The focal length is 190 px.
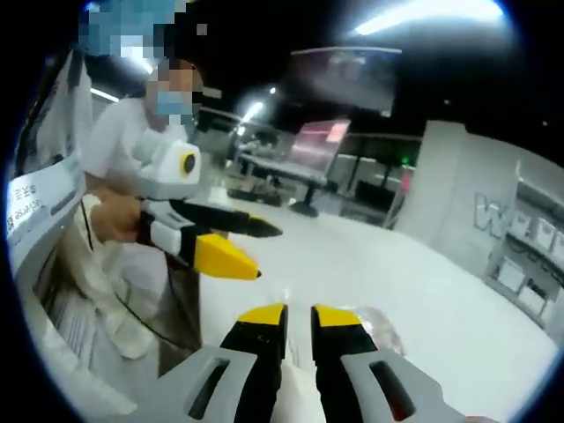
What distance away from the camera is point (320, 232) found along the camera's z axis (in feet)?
1.63

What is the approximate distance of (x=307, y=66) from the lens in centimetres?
69.3

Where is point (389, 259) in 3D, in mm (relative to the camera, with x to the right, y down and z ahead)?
(264, 112, 464)

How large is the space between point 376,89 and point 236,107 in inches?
167.45

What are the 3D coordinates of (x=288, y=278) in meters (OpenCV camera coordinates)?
(-0.007, 0.078, 0.236)

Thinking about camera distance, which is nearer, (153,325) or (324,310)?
(324,310)

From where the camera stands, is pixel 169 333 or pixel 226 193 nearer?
pixel 169 333

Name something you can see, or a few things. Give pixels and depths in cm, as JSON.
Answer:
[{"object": "bag", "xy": [382, 322], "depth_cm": 19.3}, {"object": "table", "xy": [352, 265], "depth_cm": 34.8}]

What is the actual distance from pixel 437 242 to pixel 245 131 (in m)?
4.62

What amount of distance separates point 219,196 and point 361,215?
255.7 centimetres

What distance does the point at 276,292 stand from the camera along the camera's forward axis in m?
0.20

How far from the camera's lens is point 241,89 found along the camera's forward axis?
11.404ft

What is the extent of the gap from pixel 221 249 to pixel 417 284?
430 millimetres

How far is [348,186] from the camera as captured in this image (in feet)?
14.88

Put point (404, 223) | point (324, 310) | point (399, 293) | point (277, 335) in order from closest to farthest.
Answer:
point (277, 335)
point (324, 310)
point (399, 293)
point (404, 223)

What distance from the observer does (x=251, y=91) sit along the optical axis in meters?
3.54

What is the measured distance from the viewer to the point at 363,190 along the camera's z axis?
11.406 feet

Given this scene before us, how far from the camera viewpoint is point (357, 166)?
4.35 m
